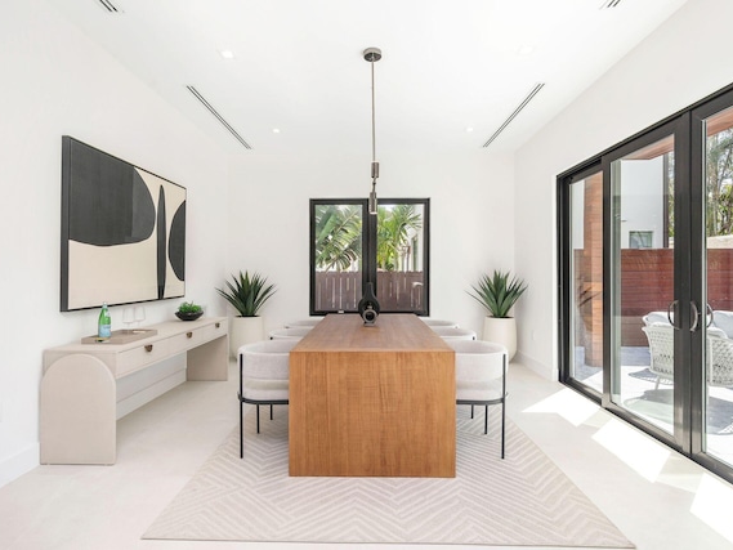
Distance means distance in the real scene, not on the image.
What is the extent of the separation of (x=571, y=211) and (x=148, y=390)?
4408 mm

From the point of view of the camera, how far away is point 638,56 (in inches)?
120

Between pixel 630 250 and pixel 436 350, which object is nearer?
pixel 436 350

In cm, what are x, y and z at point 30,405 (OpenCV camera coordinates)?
(-194, 75, 261)

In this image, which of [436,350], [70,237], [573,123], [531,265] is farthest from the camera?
[531,265]

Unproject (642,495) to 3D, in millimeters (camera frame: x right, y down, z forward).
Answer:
(1414, 1129, 2214)

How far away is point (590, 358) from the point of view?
409 cm

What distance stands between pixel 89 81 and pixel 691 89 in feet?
12.8

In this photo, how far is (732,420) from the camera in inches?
94.2

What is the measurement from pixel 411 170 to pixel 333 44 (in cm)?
287

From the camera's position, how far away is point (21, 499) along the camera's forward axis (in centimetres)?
225

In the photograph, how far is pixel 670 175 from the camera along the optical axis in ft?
9.39

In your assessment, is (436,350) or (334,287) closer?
(436,350)

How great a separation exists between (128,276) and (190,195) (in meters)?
1.55

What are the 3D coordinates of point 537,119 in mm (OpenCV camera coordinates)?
(1794, -1629, 4551)

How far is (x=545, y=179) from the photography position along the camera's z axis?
4792 mm

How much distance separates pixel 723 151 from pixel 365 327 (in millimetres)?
2507

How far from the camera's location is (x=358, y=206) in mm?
5897

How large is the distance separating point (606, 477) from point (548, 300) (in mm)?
2547

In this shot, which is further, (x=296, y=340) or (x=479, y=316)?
(x=479, y=316)

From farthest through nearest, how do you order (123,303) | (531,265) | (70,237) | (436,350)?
(531,265) > (123,303) > (70,237) > (436,350)

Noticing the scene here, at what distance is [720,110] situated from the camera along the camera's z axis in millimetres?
2409

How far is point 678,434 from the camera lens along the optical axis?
109 inches
